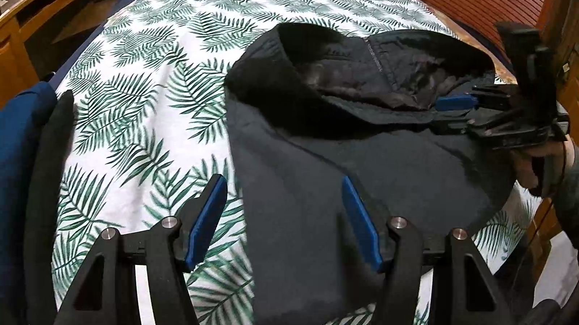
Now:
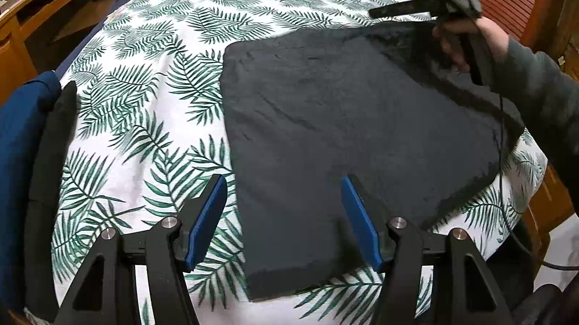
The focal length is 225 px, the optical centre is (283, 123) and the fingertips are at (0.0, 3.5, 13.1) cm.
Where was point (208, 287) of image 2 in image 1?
[214, 318]
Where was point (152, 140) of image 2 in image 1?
[151, 160]
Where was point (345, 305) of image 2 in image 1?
out of view
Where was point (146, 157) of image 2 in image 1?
[145, 178]
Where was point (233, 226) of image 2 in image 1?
[238, 257]
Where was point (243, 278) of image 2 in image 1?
[250, 311]
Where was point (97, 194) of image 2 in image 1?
[95, 217]
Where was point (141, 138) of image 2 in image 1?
[140, 158]
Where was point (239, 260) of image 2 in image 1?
[245, 294]
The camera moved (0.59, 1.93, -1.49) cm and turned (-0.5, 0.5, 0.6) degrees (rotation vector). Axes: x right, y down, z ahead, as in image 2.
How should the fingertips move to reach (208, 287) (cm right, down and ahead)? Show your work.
Same point in image 1: (214, 318)
Lens distortion: too large to triangulate
Depth by eye ~ 12.4 cm
Right of the camera ~ -5.4 cm
Down from the camera ~ 11.9 cm
From the fingertips = (right, down, depth) - fingertips = (-5.4, 11.9, 12.4) - (0.0, 3.5, 13.1) = (-5.4, 8.4, -0.7) cm
Would closing now pinch that exact spot? no
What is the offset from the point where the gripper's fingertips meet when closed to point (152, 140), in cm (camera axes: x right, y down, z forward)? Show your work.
Same point in image 1: (151, 160)
Lens distortion: too large to triangulate
Depth by eye ~ 21.8 cm
Right of the camera ~ -14.5 cm
Down from the camera ~ 1.9 cm
From the fingertips = (right, down, depth) - fingertips = (-14.5, 1.9, 21.8) - (0.0, 3.5, 13.1) = (-14.5, -1.6, 8.7) cm
Would closing now pinch that exact spot? no
